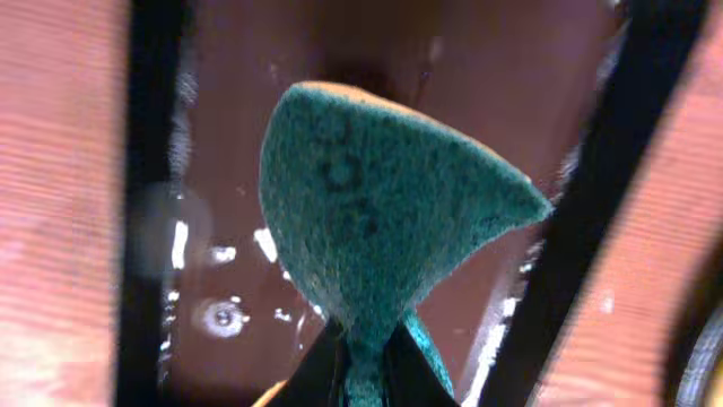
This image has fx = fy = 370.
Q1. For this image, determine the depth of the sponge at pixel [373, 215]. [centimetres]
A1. It's 8.6 centimetres away.

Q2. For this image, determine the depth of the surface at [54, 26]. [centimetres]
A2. It's 15.1 centimetres away.

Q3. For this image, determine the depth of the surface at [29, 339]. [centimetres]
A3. It's 19.5 centimetres away.

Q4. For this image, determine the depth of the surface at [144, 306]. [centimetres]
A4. It's 16.8 centimetres away.

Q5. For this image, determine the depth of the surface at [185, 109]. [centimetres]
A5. It's 15.7 centimetres away.

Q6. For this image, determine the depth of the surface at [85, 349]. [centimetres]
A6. It's 19.8 centimetres away.

